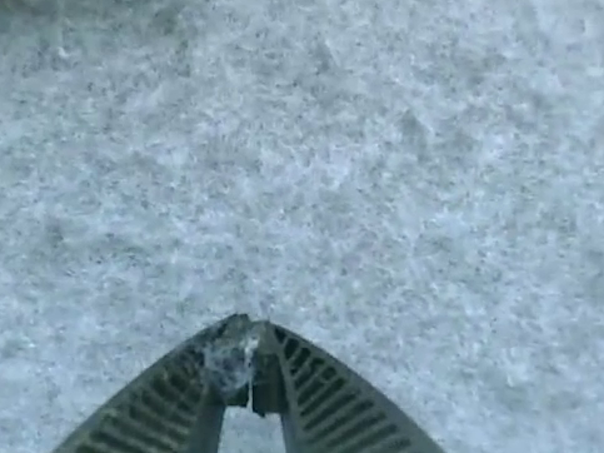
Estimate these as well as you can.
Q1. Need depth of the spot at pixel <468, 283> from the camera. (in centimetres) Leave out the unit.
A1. 13.6

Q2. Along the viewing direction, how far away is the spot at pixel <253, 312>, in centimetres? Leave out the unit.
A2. 14.3

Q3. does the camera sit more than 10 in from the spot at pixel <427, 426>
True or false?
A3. false

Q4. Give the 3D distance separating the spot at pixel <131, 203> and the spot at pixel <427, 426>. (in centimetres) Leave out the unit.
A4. 9.3

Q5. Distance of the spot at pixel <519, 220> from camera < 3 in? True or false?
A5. false

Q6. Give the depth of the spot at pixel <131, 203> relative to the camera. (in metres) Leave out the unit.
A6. 0.151

